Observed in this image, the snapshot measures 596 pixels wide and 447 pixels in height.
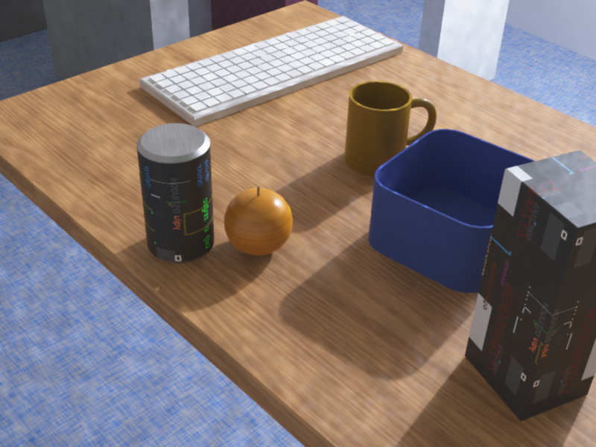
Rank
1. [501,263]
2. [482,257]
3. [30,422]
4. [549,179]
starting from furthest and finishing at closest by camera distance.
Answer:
1. [30,422]
2. [482,257]
3. [501,263]
4. [549,179]

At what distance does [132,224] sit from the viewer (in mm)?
831

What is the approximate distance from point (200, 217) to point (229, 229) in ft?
0.105

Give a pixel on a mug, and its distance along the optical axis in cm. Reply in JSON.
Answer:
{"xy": [381, 127], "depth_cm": 87.6}

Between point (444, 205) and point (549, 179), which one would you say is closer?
point (549, 179)

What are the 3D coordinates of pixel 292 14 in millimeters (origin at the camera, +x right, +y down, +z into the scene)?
(-9, -329, 1276)

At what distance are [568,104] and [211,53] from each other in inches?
82.96

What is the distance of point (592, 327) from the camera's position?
60.5 cm

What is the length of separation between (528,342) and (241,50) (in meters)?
0.668

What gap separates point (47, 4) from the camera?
2.835 metres

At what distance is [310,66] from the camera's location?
3.588ft

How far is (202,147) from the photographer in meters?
0.725

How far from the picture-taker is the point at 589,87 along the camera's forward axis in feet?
10.022

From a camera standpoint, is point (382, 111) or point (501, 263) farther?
point (382, 111)

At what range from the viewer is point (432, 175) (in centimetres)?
88.3

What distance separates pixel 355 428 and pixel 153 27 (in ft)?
6.415

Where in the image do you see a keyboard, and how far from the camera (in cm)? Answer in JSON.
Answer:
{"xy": [267, 69], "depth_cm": 108.4}

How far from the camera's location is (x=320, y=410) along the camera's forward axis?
0.645 m

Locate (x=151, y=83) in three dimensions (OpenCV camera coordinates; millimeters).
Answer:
(-189, -181, 1048)
